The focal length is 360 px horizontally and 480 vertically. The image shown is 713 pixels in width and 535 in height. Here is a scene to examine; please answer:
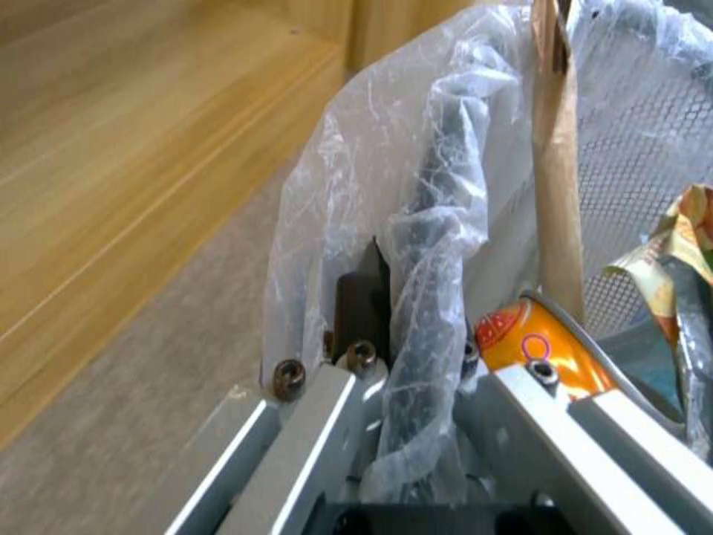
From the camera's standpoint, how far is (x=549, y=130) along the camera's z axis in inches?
5.74

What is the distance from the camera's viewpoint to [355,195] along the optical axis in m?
0.144

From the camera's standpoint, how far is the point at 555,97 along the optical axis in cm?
14.4

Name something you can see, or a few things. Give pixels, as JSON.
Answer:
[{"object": "orange can", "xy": [535, 345]}]

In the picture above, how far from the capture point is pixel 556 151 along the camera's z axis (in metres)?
0.147

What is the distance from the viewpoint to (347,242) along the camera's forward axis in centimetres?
14.2

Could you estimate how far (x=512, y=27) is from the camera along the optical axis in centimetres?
14.4

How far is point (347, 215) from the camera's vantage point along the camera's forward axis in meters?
0.144

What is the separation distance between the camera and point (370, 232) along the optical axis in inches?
5.54
